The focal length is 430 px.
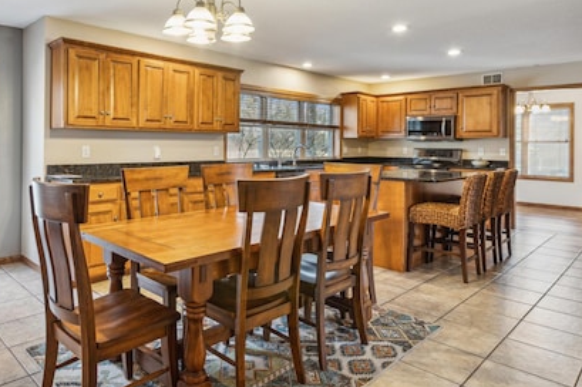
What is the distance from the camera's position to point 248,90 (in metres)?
5.71

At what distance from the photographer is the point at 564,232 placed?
21.9 feet

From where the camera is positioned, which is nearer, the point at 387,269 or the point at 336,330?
the point at 336,330

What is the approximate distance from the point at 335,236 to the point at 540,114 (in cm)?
837

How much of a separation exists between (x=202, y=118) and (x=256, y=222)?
2587 mm

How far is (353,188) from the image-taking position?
2409 mm

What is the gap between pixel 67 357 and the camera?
249cm

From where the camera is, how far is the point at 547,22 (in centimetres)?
429

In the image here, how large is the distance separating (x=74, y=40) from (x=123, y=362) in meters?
2.74

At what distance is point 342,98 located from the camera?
7.44 m

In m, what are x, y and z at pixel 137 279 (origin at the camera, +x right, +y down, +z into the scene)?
(-0.88, 0.49, 2.42)

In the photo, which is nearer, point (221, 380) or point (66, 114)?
point (221, 380)

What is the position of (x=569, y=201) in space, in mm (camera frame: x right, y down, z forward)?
(5138, 86, 8943)

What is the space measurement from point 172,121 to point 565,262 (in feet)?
14.4

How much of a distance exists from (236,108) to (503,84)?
4.06 m

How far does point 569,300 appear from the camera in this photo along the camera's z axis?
3861 mm

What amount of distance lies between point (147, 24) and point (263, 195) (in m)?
2.96

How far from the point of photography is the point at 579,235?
6.49 metres

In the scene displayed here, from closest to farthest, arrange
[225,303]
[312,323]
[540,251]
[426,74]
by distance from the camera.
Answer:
[225,303] → [312,323] → [540,251] → [426,74]

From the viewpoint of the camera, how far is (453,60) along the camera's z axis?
19.9 ft

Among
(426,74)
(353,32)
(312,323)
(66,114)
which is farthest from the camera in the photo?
(426,74)

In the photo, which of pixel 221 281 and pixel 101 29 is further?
pixel 101 29

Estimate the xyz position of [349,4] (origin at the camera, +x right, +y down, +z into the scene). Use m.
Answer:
(0.48, -1.59, 3.58)
